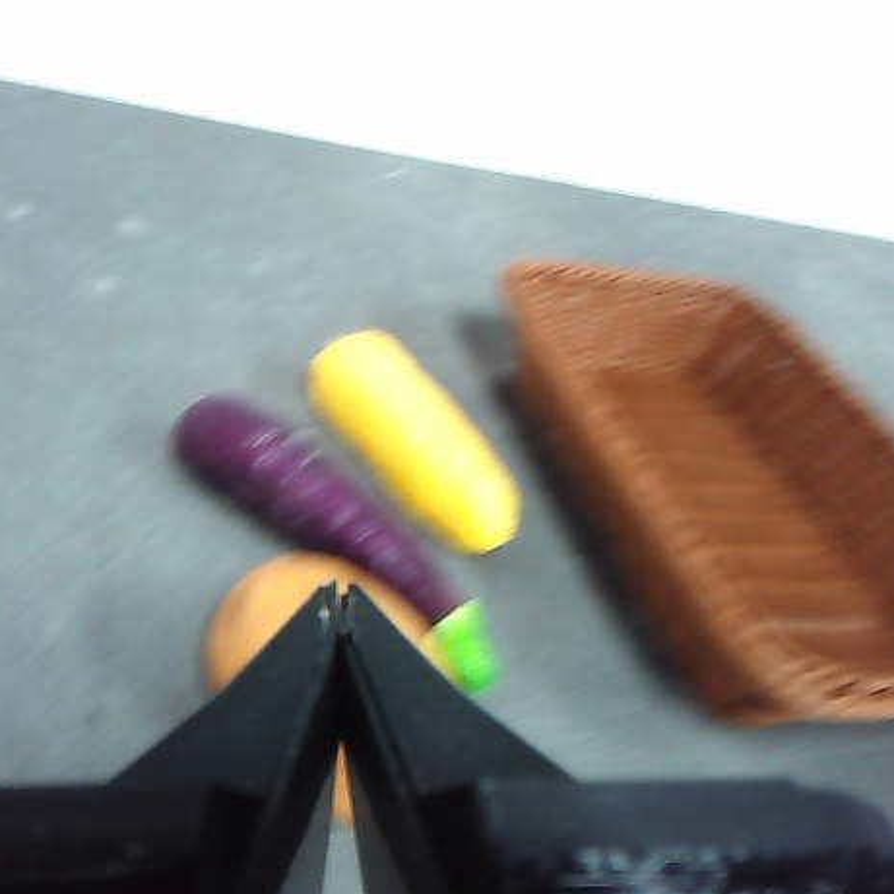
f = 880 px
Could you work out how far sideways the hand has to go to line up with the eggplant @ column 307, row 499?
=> 0.013 m to the left
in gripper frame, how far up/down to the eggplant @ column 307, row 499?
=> 0.075 m down
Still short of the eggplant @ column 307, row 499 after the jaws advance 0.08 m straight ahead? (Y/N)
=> Y
